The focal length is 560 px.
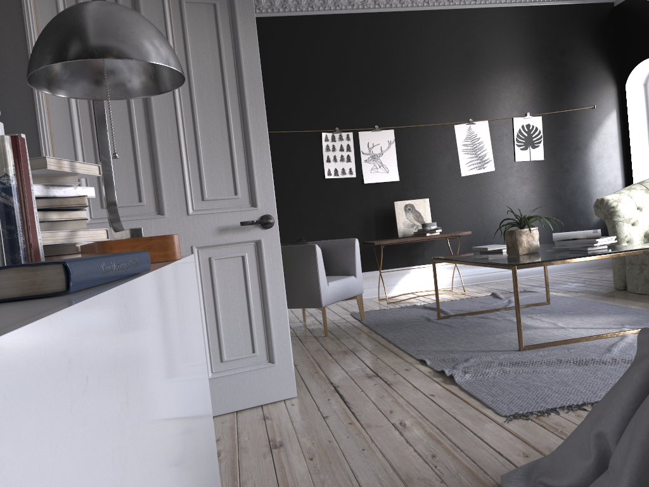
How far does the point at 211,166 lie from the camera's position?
9.69 feet

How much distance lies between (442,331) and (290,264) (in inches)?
55.4

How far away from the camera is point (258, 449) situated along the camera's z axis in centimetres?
243

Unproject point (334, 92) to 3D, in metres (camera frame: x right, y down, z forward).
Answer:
(0.12, -1.99, 6.91)

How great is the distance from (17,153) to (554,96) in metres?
7.49

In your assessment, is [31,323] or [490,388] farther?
[490,388]

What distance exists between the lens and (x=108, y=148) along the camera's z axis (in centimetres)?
139

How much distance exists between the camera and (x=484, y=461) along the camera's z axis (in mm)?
2077

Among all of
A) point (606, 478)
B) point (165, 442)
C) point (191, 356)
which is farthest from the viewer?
point (606, 478)

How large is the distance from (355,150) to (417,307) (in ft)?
7.42

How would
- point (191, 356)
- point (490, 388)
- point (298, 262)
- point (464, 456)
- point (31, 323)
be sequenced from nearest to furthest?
1. point (31, 323)
2. point (191, 356)
3. point (464, 456)
4. point (490, 388)
5. point (298, 262)

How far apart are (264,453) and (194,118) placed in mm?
1687

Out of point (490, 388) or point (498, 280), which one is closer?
point (490, 388)

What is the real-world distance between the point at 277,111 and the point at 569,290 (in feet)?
12.8

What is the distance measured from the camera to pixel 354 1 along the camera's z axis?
22.5 feet

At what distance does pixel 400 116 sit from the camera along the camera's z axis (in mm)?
7065

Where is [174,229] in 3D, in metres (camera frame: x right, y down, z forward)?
(-0.76, -0.13, 2.85)

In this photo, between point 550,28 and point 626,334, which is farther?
point 550,28

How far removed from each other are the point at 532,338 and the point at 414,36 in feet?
15.1

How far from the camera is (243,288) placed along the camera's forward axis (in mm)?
3022

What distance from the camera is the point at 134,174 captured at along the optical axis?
9.15ft

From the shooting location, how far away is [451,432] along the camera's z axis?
2.40m

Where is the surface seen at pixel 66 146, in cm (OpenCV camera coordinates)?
(-121, -51, 264)
